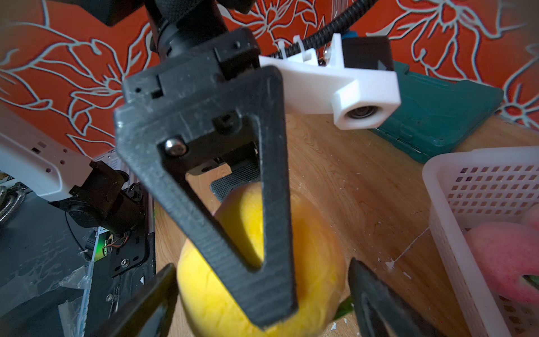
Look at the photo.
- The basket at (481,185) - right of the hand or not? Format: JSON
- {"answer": true}
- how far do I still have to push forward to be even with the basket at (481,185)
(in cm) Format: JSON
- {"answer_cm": 14.8}
